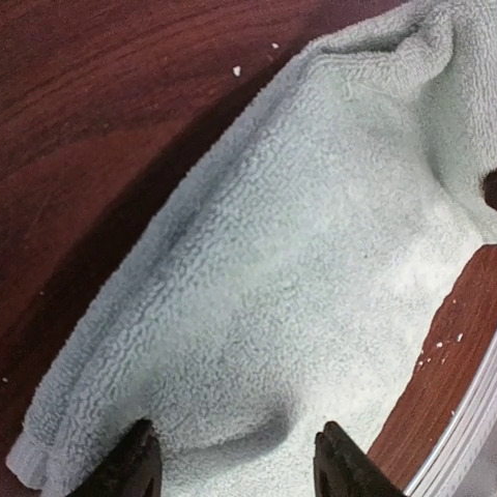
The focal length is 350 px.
gripper-frame in-plane end effector move to the towel near (269, 308) = Right 10 mm, up 30 mm.
the towel near (269, 308) depth from viewpoint = 104 mm.
